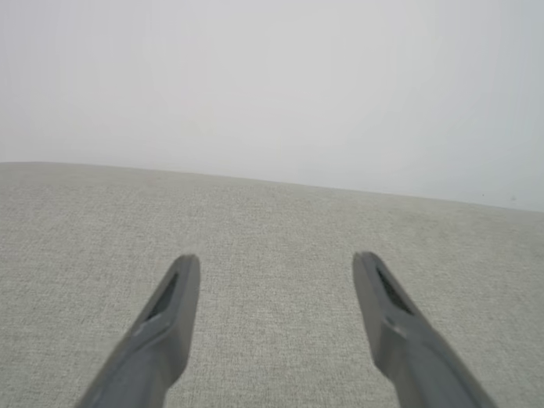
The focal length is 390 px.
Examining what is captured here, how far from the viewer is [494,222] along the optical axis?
0.47 meters

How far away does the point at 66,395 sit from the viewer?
0.715ft

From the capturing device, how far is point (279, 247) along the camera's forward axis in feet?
1.18

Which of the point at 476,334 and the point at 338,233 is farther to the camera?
the point at 338,233

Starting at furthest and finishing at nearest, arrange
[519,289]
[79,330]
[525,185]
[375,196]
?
[525,185] → [375,196] → [519,289] → [79,330]

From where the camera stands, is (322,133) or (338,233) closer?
(338,233)

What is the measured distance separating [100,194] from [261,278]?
21.8cm

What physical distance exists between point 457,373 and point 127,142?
647 millimetres

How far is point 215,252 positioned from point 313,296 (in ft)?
0.31

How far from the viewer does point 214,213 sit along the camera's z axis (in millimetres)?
406

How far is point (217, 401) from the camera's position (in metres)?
0.23

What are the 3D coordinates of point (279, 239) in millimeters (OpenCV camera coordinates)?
(7, 33, 371)

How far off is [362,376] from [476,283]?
0.16 meters

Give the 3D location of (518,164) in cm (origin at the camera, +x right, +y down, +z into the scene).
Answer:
(47.1, -7.7, 72.4)

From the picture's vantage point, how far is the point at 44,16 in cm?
54.2

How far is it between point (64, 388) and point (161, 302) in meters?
0.19

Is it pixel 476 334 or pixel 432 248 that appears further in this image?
pixel 432 248

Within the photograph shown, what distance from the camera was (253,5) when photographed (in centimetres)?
55.7

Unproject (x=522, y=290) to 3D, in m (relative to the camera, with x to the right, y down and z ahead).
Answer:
(0.229, 0.079, 0.347)

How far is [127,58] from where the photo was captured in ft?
1.90

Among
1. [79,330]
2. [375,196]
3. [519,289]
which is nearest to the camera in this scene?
[79,330]

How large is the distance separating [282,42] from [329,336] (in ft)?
1.52

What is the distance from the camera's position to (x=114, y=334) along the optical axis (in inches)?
10.06
